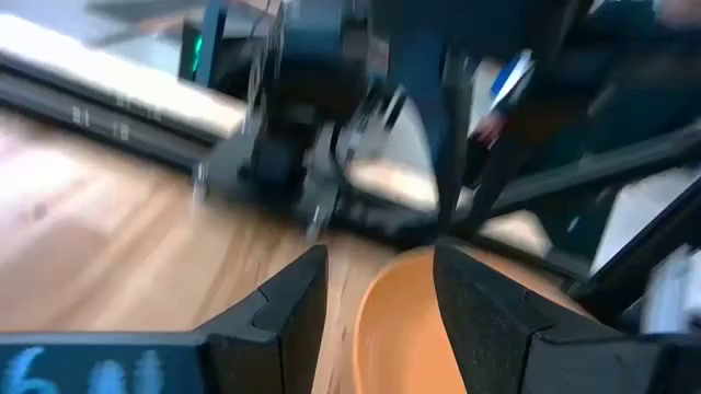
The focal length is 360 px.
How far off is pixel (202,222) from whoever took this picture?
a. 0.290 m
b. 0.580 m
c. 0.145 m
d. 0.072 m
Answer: a
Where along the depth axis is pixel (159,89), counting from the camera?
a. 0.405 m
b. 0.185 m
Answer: a
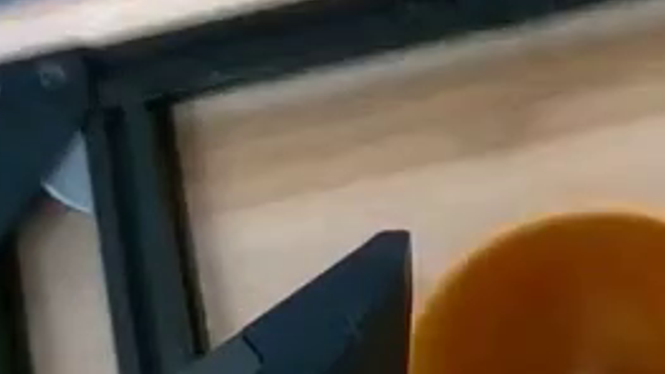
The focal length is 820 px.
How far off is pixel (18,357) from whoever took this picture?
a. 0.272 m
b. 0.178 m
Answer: a
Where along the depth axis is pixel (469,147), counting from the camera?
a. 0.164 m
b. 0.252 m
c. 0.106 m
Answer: b
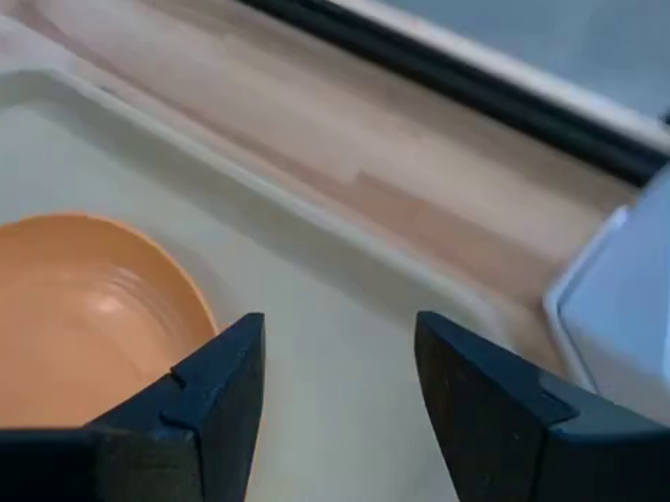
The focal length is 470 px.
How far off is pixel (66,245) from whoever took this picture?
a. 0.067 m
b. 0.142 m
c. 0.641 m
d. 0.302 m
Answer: d
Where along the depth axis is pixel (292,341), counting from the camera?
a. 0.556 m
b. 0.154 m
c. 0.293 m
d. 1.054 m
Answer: c
